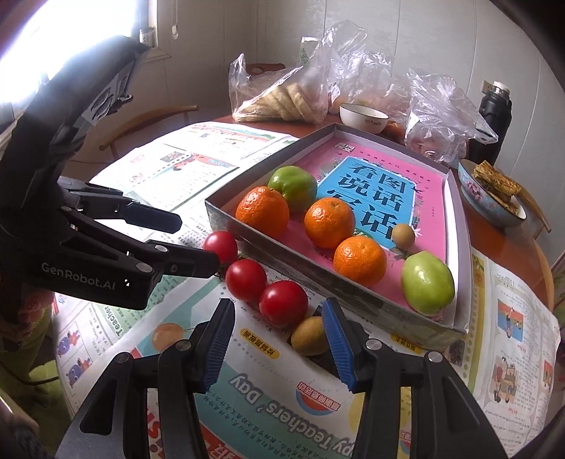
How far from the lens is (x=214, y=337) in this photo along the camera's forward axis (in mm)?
84

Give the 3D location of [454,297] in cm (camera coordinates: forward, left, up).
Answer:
(13.4, -14.6, -4.2)

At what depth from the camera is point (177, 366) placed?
6.2cm

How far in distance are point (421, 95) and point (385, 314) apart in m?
0.468

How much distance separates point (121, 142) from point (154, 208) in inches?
35.29

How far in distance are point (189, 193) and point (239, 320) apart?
0.573 feet

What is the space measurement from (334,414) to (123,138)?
1.095m

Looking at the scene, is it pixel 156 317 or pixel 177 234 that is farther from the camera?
pixel 177 234

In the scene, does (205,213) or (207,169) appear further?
(207,169)

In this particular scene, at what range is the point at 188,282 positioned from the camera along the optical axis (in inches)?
6.43

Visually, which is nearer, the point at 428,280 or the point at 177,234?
the point at 428,280

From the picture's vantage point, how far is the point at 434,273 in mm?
119

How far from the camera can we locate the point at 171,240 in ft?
0.630

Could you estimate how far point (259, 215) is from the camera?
6.07 inches

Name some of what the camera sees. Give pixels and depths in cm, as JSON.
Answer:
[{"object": "small kiwi", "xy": [308, 335], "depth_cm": 11.9}]

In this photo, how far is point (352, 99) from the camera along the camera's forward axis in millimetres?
426

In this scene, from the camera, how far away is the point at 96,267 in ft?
0.200

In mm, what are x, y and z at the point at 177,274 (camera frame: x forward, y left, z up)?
(118, 61, -16)
